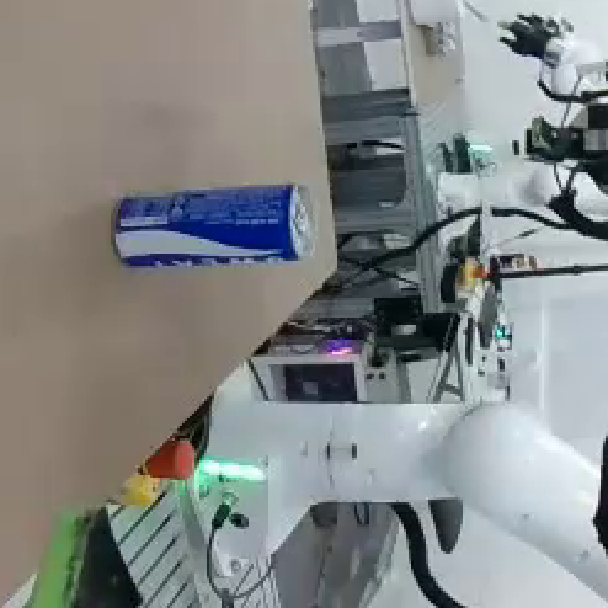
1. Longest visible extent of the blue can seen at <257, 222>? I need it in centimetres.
~13.7 cm
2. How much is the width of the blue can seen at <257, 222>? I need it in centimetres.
~4.9 cm
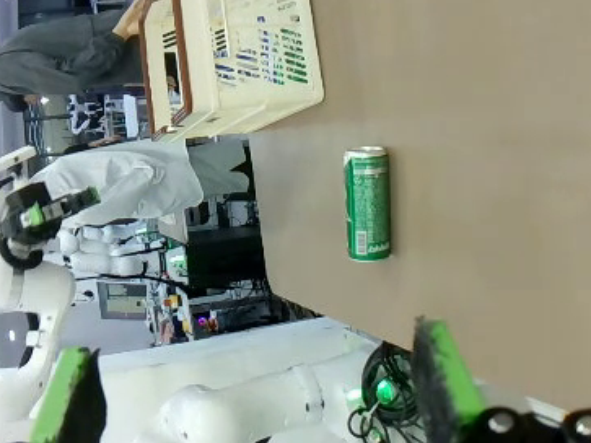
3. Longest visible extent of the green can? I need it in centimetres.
~13.2 cm
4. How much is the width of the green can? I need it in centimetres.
~5.1 cm
